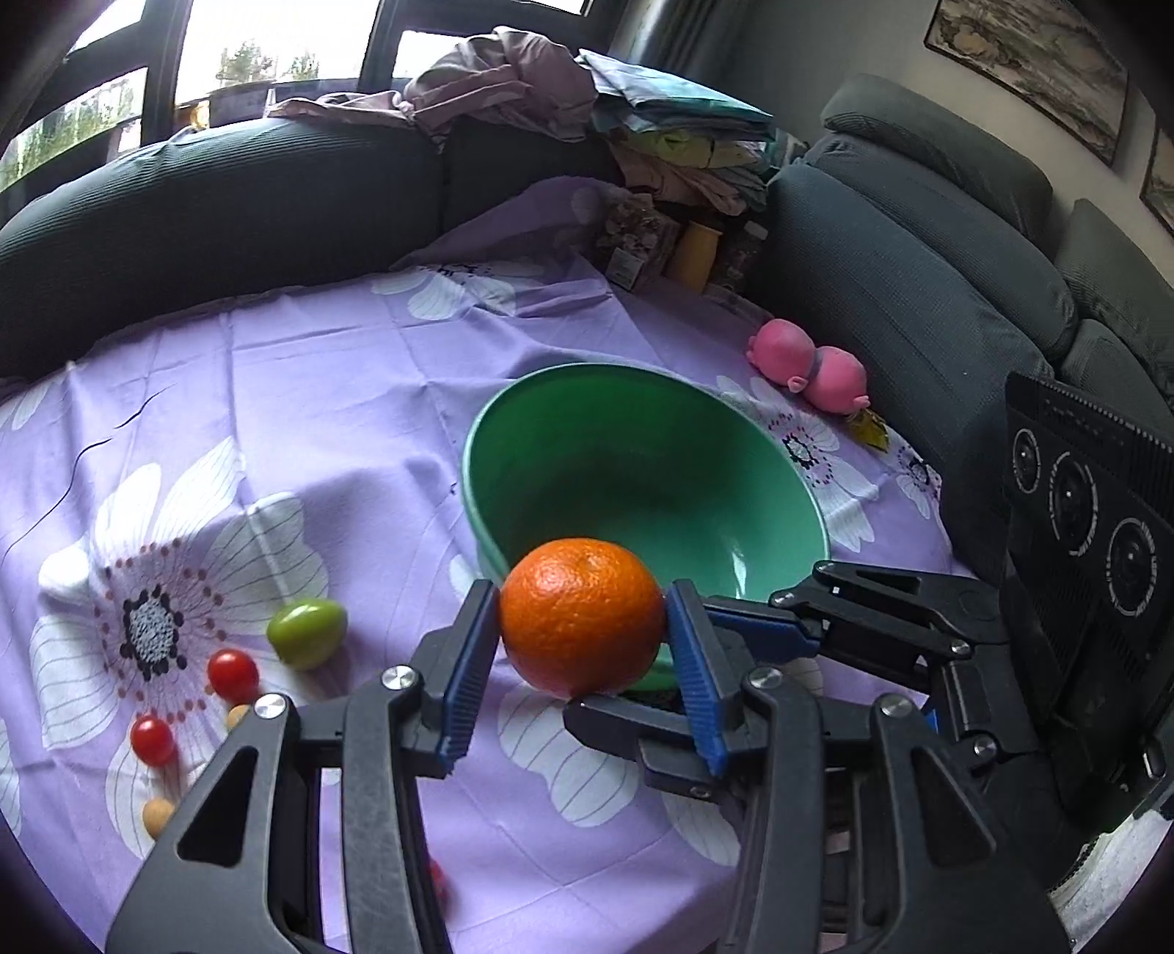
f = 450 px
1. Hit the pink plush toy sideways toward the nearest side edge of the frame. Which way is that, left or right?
right
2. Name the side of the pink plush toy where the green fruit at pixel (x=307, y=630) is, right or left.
left
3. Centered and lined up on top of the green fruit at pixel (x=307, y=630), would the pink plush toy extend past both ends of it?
yes
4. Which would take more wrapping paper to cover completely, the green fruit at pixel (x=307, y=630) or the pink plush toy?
the pink plush toy
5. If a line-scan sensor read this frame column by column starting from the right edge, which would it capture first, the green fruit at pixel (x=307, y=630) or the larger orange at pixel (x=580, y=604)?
the larger orange
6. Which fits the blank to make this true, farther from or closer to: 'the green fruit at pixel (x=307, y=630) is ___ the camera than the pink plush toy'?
closer to
